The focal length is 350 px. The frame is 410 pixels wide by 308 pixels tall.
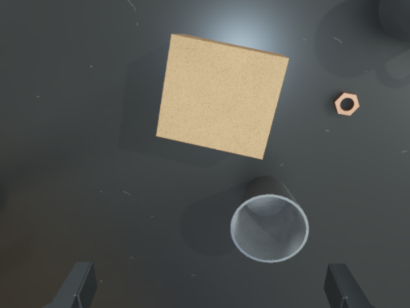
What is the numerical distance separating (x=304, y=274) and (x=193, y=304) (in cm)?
18.5

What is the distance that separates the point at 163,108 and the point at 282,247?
22.6cm

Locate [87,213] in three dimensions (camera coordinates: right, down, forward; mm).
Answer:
(-182, 91, 540)

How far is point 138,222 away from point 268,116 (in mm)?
272

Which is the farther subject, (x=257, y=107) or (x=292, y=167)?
(x=292, y=167)

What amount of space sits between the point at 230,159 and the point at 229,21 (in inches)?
7.02

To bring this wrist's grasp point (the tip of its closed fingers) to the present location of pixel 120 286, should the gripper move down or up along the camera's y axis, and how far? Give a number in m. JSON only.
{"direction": "down", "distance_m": 0.174}

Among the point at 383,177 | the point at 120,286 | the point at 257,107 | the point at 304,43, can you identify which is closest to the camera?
the point at 257,107

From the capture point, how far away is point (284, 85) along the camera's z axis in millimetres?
446

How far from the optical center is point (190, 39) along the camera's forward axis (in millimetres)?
361

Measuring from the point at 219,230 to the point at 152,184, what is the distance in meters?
0.12

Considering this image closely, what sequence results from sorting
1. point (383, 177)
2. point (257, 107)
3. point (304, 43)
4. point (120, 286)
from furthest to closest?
point (120, 286) > point (383, 177) > point (304, 43) > point (257, 107)

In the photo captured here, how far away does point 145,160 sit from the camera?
50.1 centimetres

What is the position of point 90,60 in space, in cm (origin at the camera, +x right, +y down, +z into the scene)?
(-15.2, -12.3, 46.4)

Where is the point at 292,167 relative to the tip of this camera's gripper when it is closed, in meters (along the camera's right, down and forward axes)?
(0.118, -0.025, 0.350)

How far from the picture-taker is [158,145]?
1.611 ft

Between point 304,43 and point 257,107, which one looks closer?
point 257,107

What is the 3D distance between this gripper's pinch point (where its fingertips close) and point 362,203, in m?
0.41

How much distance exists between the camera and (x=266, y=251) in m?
0.44

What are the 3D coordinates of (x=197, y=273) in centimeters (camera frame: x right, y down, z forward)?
(-1.2, 18.7, 55.2)

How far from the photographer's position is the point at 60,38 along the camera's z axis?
0.46 m

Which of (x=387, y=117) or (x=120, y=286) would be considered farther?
(x=120, y=286)

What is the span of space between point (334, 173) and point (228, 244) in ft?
0.61

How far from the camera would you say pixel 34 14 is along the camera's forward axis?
1.487 feet

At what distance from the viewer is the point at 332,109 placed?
44.8cm

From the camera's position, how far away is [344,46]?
423 millimetres
